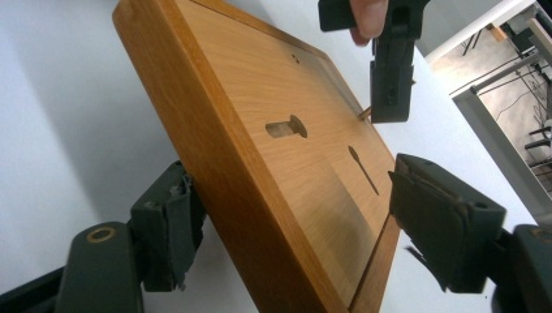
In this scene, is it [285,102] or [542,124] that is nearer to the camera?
[285,102]

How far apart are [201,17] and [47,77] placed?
8.5cm

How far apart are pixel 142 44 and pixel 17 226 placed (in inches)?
3.10

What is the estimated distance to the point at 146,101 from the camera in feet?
0.47

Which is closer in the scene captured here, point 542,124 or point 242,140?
point 242,140

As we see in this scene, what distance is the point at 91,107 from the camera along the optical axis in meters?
0.13

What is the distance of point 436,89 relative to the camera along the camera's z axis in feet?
1.28

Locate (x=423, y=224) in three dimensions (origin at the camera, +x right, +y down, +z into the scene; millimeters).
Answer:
(43, 20, 82)

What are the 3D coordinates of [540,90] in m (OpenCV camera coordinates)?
(3.755, -0.926, 3.982)

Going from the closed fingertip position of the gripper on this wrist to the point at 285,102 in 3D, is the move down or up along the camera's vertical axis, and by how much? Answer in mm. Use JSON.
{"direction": "up", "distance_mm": 27}

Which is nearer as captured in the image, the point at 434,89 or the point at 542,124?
the point at 434,89

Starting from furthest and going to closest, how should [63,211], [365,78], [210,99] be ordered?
1. [365,78]
2. [63,211]
3. [210,99]

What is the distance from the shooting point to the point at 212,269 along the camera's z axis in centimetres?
12.8

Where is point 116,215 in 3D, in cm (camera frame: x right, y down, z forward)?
(-6.5, 2.4, 11.5)

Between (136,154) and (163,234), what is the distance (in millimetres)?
79

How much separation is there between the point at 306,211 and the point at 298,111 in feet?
0.16

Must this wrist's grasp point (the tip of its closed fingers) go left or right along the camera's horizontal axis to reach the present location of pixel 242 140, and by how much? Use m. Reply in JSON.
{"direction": "left", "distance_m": 0.017}

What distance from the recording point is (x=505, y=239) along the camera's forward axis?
0.212 feet

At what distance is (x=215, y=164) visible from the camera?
72 millimetres

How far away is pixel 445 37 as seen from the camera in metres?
1.44

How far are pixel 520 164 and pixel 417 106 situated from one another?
5.131 feet

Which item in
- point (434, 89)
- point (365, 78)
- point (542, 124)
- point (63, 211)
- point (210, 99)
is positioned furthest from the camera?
point (542, 124)

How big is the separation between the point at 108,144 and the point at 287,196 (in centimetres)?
9.4

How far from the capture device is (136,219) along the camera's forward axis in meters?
0.06

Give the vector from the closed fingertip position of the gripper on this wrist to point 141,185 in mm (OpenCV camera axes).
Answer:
(-69, 7, 13)

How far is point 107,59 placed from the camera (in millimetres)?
140

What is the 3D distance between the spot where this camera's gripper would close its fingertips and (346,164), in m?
0.04
